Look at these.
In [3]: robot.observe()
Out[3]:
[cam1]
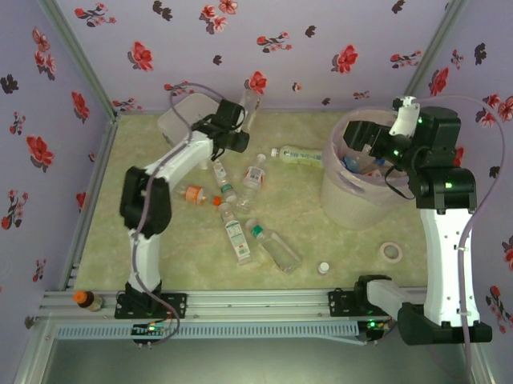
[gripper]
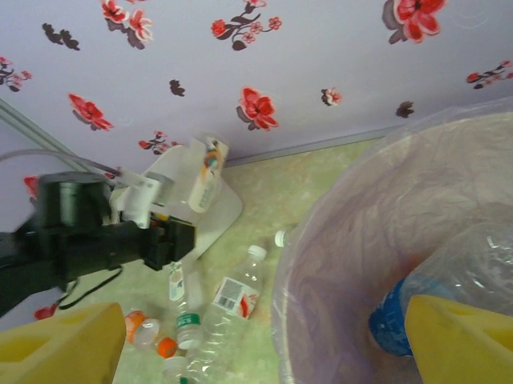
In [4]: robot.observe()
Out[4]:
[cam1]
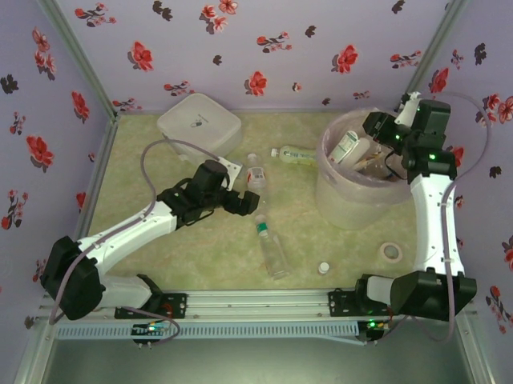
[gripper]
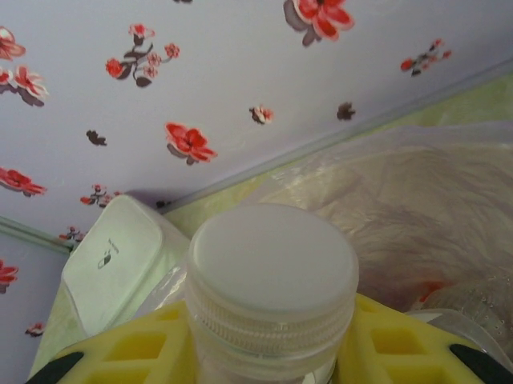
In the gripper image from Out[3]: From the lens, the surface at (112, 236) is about 0.38 m away.
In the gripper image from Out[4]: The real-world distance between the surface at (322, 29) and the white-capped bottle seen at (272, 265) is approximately 0.44 m.
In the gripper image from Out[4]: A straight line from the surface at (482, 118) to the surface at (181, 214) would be 0.57 m long.
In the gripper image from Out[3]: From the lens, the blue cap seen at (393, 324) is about 0.27 m away.
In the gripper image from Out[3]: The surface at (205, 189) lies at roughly 0.54 m from the camera.
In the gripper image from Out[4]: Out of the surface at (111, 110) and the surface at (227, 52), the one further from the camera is the surface at (111, 110).
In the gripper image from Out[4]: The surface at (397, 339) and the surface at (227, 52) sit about 0.46 m from each other.
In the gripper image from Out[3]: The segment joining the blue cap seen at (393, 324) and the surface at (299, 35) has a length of 0.46 m.
